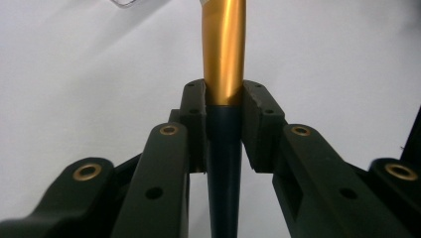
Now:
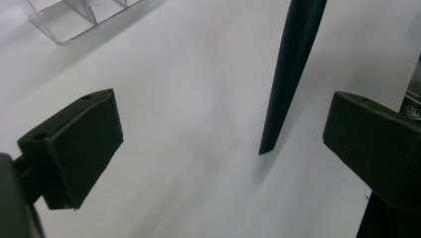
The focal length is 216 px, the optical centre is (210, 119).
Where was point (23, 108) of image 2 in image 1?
[100, 63]
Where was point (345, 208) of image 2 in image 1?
[383, 155]
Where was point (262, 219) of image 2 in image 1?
hidden
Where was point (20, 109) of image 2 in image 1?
[97, 64]
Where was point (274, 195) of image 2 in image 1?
hidden
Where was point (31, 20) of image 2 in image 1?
out of view
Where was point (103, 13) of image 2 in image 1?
out of view
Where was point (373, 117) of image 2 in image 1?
on the gripper
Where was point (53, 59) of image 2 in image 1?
[117, 19]
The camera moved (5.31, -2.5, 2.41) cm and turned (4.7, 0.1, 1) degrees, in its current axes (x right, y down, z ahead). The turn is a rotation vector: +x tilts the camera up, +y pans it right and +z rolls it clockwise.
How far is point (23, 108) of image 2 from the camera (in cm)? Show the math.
In image 1: (100, 63)
Lens distortion: small
Without the rotation = (100, 63) rotated by (-4.7, -0.1, -1) degrees = (101, 83)
Shift in x = 101 - 23 = 78 px
Pixels from centre = 101 - 210 = -109 px
Depth = (focal length × move right - pixels from centre × move ahead) / shift = (216 × 5.31 - (-109) × 2.41) / 78 = (1146.96 - (-262.69)) / 78 = 1409.65 / 78 = 18.1 cm
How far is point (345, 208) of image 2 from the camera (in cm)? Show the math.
In image 1: (383, 155)
Lens distortion: small
Without the rotation = (383, 155) rotated by (-4.7, -0.1, -1) degrees = (386, 170)
Shift in x = 386 - 345 = 41 px
Pixels from centre = 386 - 210 = 176 px
Depth = (focal length × move right - pixels from centre × move ahead) / shift = (216 × 5.31 - 176 × 2.41) / 41 = (1146.96 - 424.16) / 41 = 722.8 / 41 = 17.6 cm
